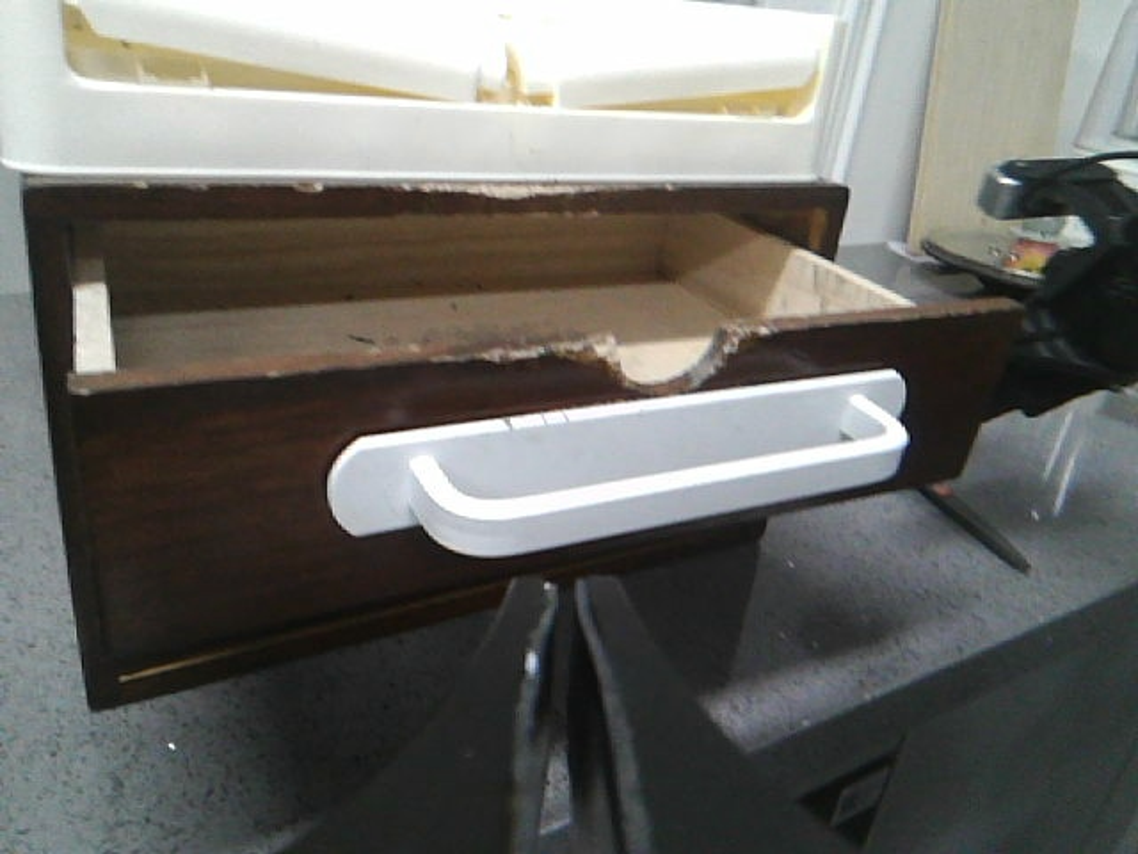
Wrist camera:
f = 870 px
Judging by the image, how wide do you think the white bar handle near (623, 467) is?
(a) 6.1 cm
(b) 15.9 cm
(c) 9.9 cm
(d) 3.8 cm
d
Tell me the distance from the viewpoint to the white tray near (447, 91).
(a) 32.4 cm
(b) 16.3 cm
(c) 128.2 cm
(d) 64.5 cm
a
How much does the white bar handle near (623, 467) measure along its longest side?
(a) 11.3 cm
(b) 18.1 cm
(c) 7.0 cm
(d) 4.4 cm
b
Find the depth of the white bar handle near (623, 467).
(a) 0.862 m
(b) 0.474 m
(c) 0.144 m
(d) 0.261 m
d
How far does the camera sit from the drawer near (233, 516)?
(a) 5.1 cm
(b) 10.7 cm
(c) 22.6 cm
c
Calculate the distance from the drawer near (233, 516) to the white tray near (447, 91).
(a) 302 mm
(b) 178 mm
b
